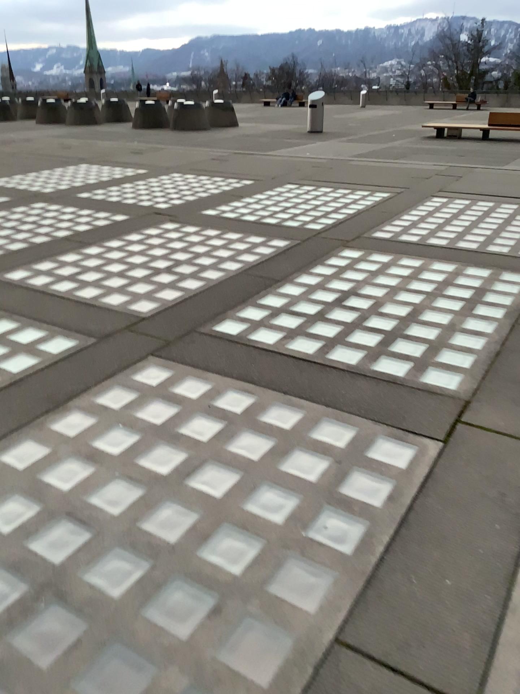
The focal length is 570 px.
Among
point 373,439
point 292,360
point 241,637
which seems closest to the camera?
point 241,637

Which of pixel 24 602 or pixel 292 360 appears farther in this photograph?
pixel 292 360

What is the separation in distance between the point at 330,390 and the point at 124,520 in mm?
1260

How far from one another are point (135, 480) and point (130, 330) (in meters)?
1.48

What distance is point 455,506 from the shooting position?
2.12 m

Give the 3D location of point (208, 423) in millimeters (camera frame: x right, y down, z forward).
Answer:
(-233, 386, 2656)

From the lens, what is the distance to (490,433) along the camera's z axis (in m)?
2.55

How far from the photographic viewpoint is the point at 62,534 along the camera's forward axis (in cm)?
202

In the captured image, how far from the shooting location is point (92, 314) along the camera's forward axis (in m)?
3.84

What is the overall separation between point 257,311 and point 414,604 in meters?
2.40

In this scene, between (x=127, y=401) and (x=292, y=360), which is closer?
(x=127, y=401)

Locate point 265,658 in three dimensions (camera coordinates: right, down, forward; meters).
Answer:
(0.02, 0.87, 1.57)

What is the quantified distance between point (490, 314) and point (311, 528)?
2318mm

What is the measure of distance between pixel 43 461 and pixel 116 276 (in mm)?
2330

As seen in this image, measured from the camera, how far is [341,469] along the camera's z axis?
2346 millimetres

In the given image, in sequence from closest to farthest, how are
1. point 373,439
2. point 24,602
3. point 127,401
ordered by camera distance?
point 24,602 < point 373,439 < point 127,401

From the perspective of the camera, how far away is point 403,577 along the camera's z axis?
5.99 feet

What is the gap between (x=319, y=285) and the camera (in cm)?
431

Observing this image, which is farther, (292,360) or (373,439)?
(292,360)

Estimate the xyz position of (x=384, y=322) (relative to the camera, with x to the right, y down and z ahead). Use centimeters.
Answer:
(81, -11, 369)

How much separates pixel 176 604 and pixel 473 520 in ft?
3.54

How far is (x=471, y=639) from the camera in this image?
1.61 m

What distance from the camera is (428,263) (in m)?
4.69
